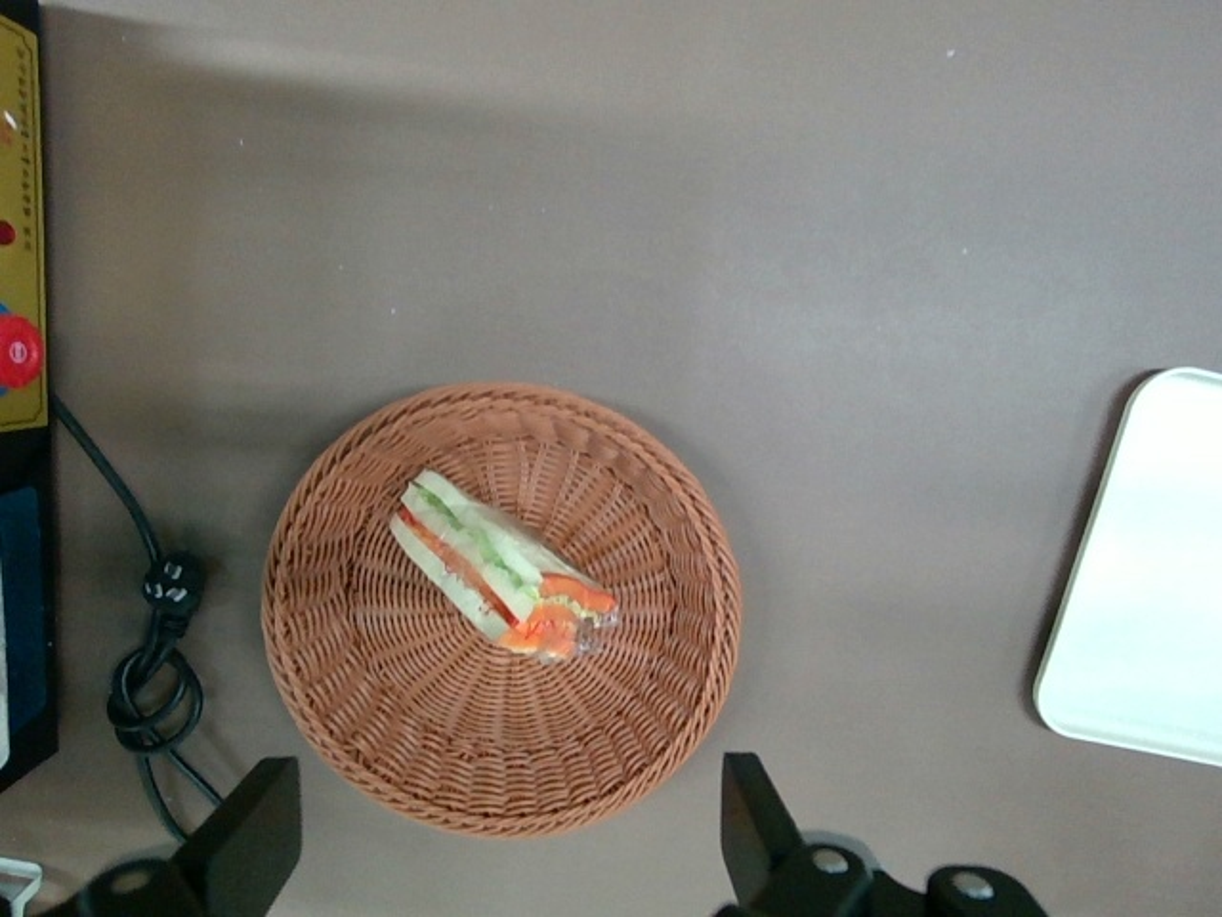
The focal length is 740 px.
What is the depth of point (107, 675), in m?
0.516
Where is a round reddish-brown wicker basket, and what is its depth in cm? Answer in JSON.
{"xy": [468, 736], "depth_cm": 51.0}
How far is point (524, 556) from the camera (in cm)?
39.5
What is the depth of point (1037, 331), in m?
0.488
